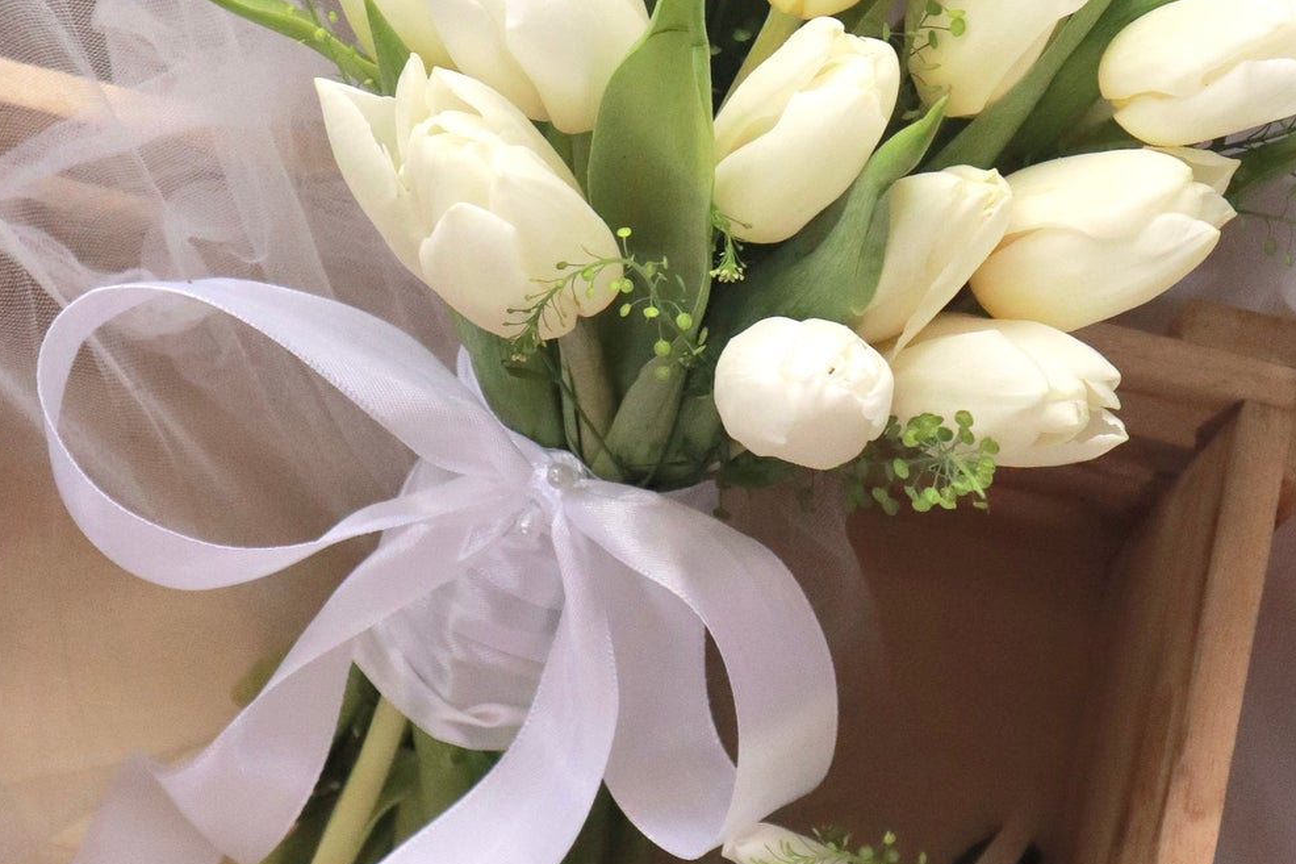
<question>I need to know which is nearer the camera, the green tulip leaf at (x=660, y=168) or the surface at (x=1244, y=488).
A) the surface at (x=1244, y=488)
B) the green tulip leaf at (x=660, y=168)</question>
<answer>B)</answer>
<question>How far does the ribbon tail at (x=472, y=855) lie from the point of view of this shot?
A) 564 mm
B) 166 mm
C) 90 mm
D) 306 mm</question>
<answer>A)</answer>
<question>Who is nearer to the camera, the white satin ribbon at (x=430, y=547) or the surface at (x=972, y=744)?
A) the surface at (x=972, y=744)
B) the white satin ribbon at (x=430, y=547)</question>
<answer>B)</answer>
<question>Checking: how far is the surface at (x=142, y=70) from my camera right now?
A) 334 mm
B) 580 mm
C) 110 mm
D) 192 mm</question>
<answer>B)</answer>
